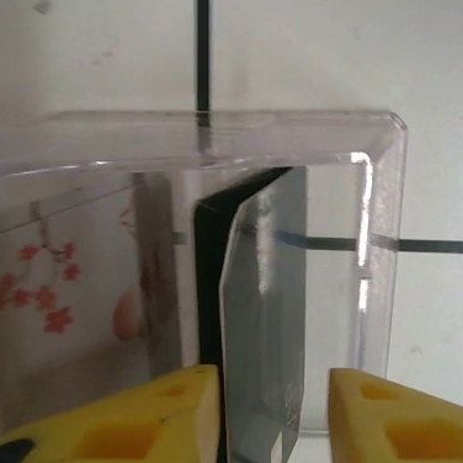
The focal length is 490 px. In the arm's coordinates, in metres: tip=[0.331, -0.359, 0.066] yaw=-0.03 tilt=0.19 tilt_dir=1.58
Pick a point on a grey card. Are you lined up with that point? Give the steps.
Grey card: at (262, 286)
Going straight down, the gripper lands at: (273, 337)
Gap right in the image ~ -0.002 m
Gap up in the image ~ 0.013 m
Image right, in the arm's axes = (cos(yaw), sin(yaw)) = (cos(-0.03), sin(-0.03)) = (1.000, -0.030)
Image up, in the arm's axes = (-sin(yaw), cos(yaw)) = (0.030, 1.000)
Move = gap right * image right + gap up * image up = -0.002 * (1.000, -0.030) + 0.013 * (0.030, 1.000) = (-0.002, 0.013) m
New position = tip + move = (0.331, -0.359) + (-0.002, 0.013) = (0.329, -0.346) m
Length of the move = sqrt((-0.002)**2 + 0.013**2) = 0.013 m
Lined up (within 0.02 m)? 0.013 < 0.02, so yes
